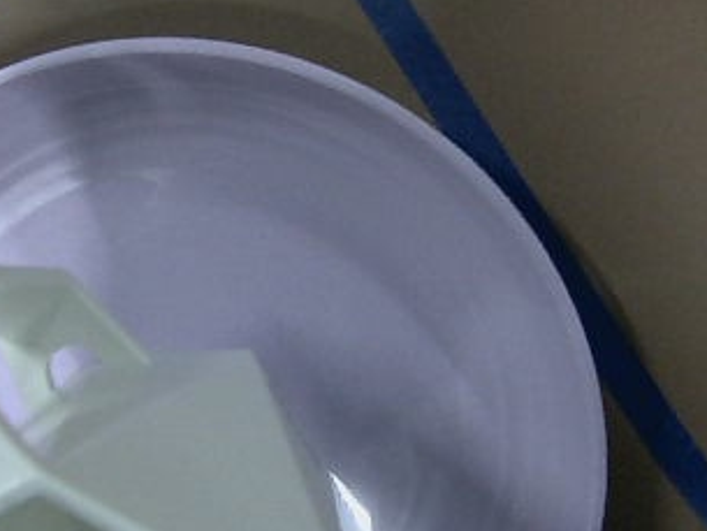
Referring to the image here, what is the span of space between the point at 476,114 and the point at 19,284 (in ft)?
0.371

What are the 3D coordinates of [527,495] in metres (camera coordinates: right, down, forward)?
(0.041, 0.055, 0.259)

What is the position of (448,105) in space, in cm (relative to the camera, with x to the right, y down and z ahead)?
(2.2, -3.8, 25.6)

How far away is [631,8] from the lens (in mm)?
251

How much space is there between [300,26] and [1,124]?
0.241 feet

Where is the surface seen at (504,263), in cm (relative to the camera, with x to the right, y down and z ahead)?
(3.4, 0.0, 24.3)

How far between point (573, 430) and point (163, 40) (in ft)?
0.417

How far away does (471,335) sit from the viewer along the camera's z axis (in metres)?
0.256

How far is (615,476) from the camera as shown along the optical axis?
0.899 feet

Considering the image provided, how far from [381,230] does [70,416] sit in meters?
0.102

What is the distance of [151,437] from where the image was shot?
0.154 m

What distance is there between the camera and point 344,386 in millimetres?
266

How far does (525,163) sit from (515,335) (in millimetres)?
41

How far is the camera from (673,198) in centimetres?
25.9

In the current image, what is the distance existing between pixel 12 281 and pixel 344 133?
8.1 cm

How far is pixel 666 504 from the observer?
0.275m

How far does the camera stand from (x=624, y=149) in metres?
0.257

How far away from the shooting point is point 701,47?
0.252m
